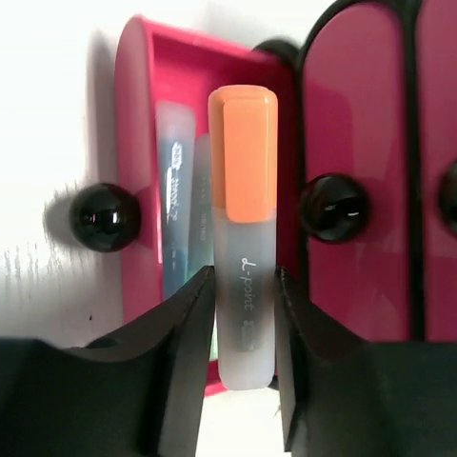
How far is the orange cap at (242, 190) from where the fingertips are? Looks like 0.041m.
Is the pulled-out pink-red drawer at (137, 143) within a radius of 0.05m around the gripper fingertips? no
